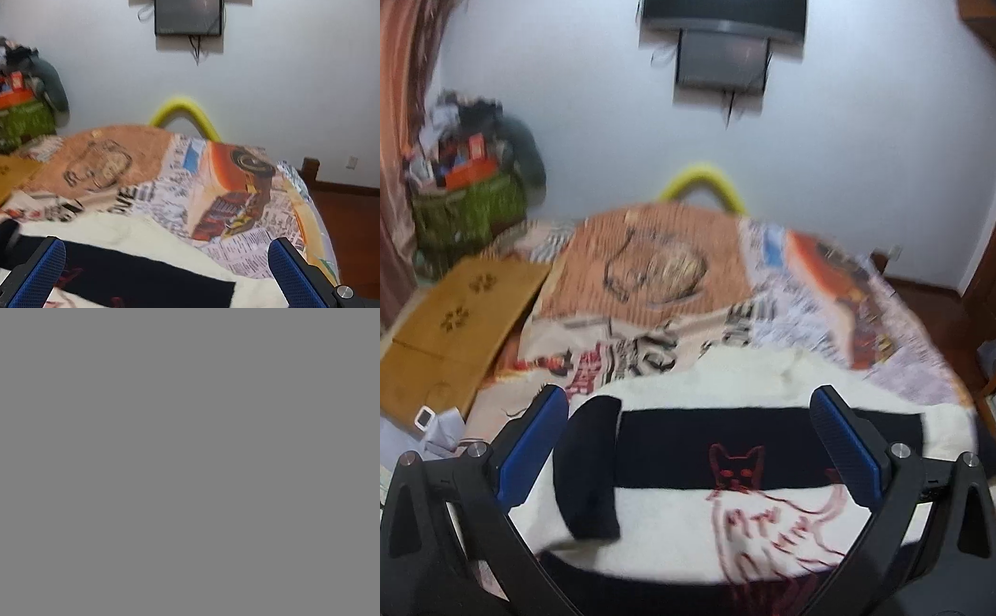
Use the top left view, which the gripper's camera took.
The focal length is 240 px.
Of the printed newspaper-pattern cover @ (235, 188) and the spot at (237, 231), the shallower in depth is the spot at (237, 231).
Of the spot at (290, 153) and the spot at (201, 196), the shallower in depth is the spot at (201, 196).
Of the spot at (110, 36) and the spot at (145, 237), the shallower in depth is the spot at (145, 237).
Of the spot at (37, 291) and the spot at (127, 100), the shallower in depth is the spot at (37, 291).
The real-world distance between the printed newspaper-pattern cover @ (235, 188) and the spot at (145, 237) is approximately 12.9 in.
